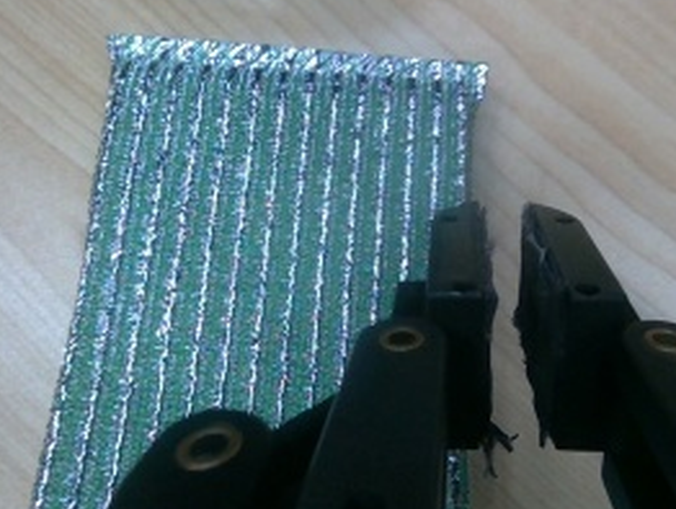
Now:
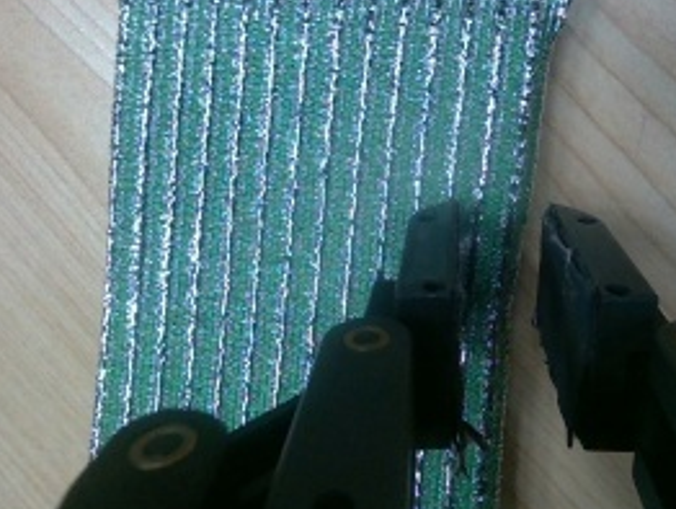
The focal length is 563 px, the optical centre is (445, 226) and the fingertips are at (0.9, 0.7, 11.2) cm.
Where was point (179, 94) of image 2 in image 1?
[165, 148]
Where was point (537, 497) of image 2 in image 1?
out of view
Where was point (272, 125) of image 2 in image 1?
[251, 172]
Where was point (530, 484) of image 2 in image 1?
[483, 498]
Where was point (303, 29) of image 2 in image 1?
[279, 99]
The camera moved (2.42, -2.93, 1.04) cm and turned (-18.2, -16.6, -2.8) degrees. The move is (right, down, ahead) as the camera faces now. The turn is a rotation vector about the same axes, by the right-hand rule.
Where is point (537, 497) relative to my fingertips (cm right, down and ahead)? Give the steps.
Same point in image 1: out of view, so can't triangulate
Estimated depth ≈ 12.3 cm
Right of the camera = (x − centre x) × depth / focal length = (537 − 445) × 12.3 / 563 = 2.0 cm
Down from the camera = (y − centre y) × depth / focal length = (497 − 226) × 12.3 / 563 = 5.9 cm
From the fingertips = (right, down, depth) − fingertips = (2.0, 5.9, 12.3) − (0.9, 0.7, 11.2) = (1.1, 5.2, 1.1) cm
Between the fingers? no
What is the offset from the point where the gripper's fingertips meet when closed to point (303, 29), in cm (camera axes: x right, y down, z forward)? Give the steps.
Same point in image 1: (279, 99)
Lens distortion: small
Corrected for the turn = (279, 99) rotated by (18.2, 16.6, 2.8) degrees = (449, -106)
Disparity in x = 449 − 303 = 146 px
Pixels from centre = 449 − 445 = 4 px
Depth = (focal length × move right − pixels from centre × move ahead) / disparity = (563 × 2.42 − 4 × 1.04) / 146 = (1362.46 − 4.16) / 146 = 1358.3 / 146 = 9.3 cm
Right of the camera = (x − centre x) × depth / focal length = (303 − 445) × 9.3 / 563 = -2.3 cm
Down from the camera = (y − centre y) × depth / focal length = (29 − 226) × 9.3 / 563 = -3.3 cm
From the fingertips = (right, down, depth) − fingertips = (-2.3, -3.3, 9.3) − (0.9, 0.7, 11.2) = (-3.2, -4.0, -1.9) cm
Between the fingers? no
